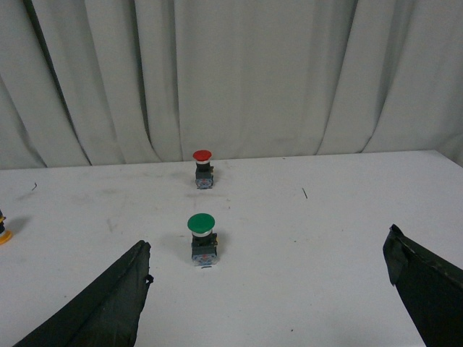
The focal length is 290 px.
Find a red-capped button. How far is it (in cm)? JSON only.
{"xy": [201, 155], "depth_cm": 57.8}
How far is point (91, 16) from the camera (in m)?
0.51
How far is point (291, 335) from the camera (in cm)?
33.4
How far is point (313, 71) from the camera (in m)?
0.60
